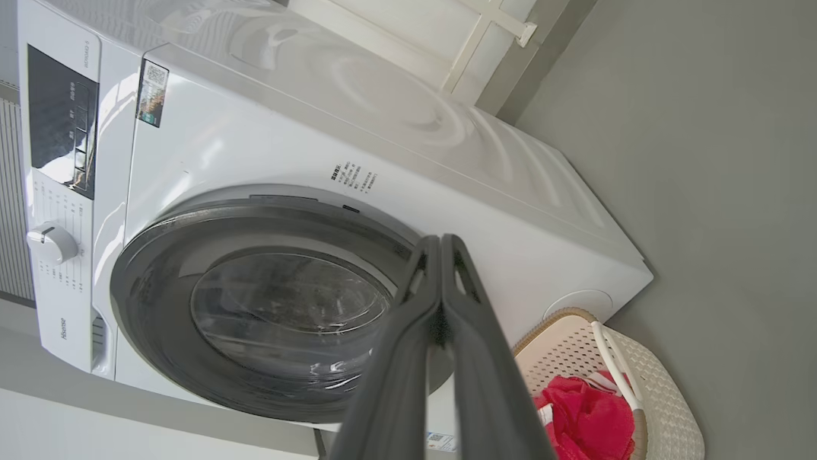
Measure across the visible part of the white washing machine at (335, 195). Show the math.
True size ~ 88.6 cm
Edge pixels: (27, 209), (585, 185)
Apparent size = sqrt((585 - 27)**2 + (209 - 185)**2) = 559 px
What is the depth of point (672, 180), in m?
0.613
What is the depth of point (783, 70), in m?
0.498
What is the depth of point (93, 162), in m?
0.413
